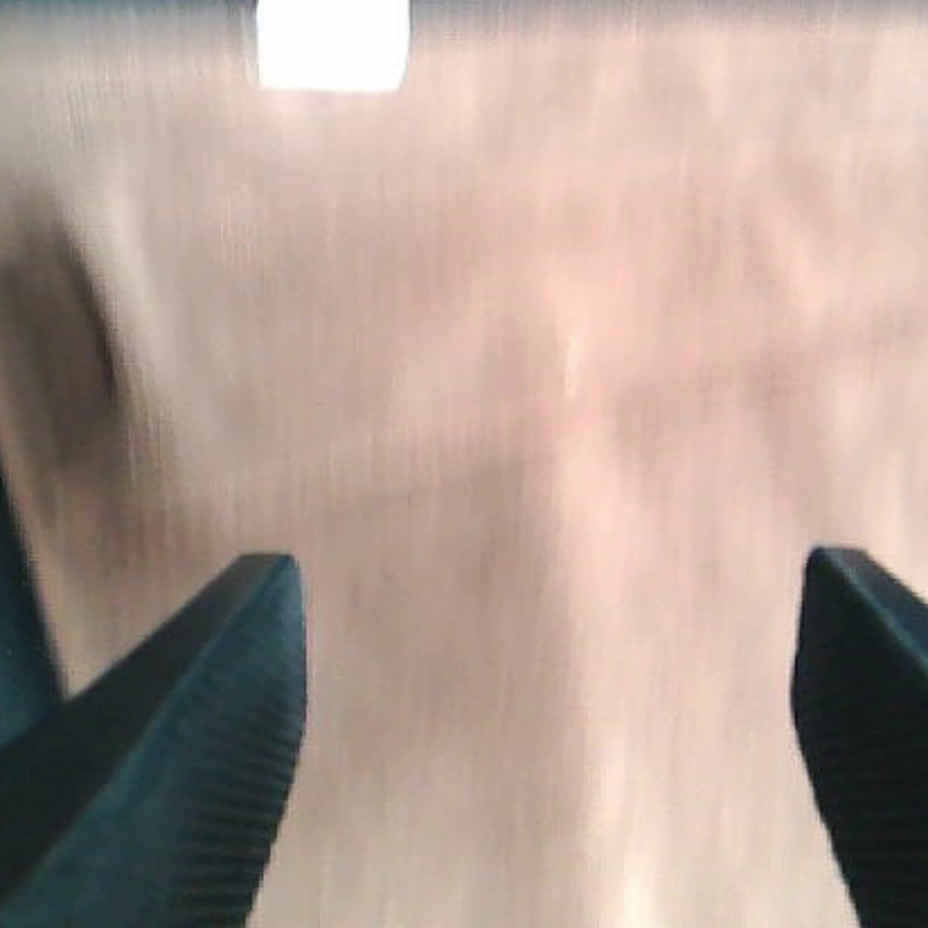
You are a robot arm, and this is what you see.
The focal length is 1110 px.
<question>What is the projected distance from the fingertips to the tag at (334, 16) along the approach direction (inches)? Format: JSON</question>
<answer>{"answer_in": 5}</answer>
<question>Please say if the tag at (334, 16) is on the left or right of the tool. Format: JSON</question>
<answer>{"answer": "left"}</answer>
